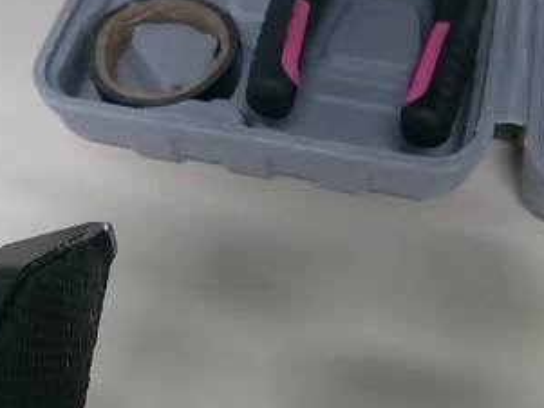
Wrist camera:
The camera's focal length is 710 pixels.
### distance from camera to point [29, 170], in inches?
Measured from the camera, point [29, 170] is 8 inches away.

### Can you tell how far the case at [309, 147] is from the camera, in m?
The distance between the lens and the case at [309, 147] is 0.17 meters.

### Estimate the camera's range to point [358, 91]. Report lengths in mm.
Looking through the camera, point [358, 91] is about 198 millimeters away.

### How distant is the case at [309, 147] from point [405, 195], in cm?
In the real scene, point [405, 195] and the case at [309, 147] are separated by 3 centimeters, point to point.

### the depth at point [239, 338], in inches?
Point [239, 338] is at a depth of 7 inches.

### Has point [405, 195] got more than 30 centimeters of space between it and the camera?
Nope.

